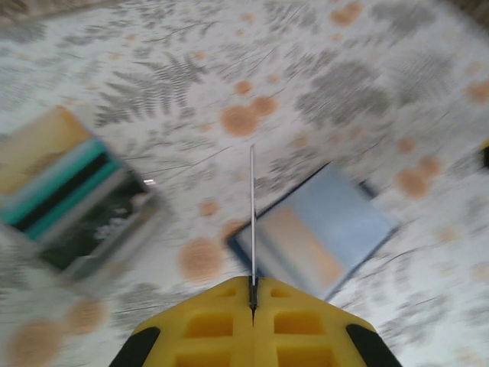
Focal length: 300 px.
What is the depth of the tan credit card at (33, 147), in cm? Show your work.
Actual span: about 3.5 cm
Opposite edges: (20, 129), (47, 166)
Apparent span = sqrt((47 - 20)^2 + (166 - 129)^2) = 46 px
Distance = focal length * actual span / apparent span = 300 * 3.5 / 46 = 22.8 cm
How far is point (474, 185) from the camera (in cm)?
36.1
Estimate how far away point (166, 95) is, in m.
0.368
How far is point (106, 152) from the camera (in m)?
0.258
